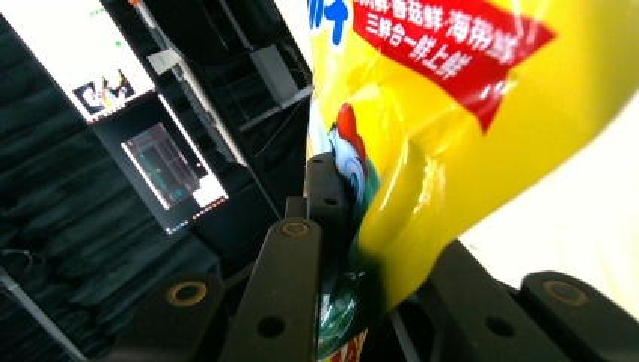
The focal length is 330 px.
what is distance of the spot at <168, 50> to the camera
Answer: Maybe 126.9 centimetres.
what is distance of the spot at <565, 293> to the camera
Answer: Maybe 6.1 centimetres.
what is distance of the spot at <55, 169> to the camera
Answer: Maybe 188.9 centimetres.
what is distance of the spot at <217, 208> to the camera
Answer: Maybe 187.9 centimetres.
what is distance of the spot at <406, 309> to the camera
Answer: Maybe 7.6 centimetres.
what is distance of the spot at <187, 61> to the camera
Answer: Maybe 114.6 centimetres.
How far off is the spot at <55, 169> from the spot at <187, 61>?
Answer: I'd say 135.5 centimetres.
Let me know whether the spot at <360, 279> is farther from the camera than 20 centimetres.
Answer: Nope
